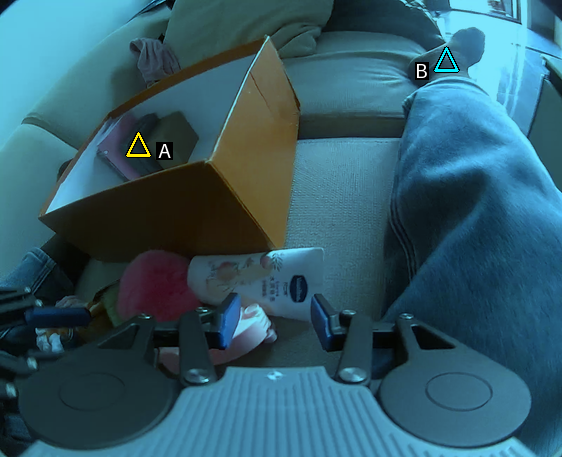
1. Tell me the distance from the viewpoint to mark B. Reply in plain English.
Its depth is about 253 mm.
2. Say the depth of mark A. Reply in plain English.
Roughly 308 mm from the viewpoint.
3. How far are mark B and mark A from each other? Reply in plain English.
About 453 mm apart.
